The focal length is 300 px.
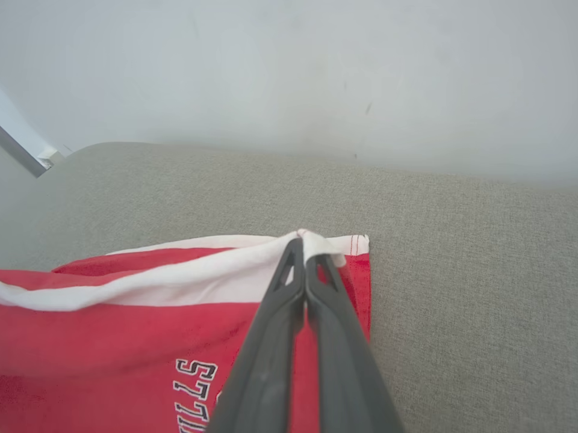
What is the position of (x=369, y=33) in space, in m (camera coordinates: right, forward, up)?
(0.104, 0.384, 0.233)

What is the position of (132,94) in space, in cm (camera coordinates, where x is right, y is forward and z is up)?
(-32.8, 66.7, 25.5)

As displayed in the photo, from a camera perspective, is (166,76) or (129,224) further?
(166,76)

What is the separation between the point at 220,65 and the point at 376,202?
37.8cm

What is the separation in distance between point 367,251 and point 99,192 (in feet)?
1.323

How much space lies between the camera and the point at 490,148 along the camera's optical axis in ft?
1.325

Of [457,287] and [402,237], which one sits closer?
[457,287]

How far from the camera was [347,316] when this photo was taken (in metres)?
0.071

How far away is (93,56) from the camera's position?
2.082ft

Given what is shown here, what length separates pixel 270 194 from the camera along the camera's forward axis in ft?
1.191

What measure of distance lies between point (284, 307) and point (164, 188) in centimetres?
39.0

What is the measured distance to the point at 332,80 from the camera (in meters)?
0.450

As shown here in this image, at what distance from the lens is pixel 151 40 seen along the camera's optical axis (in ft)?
1.793

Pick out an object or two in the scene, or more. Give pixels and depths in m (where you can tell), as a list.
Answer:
- garment [82,337]
- pale wall [316,72]: 0.454 m

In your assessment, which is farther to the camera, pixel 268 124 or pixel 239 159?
pixel 268 124

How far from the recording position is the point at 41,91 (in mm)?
804

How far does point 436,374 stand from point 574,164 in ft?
1.262

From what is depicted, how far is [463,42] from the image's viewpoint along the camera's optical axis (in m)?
0.341
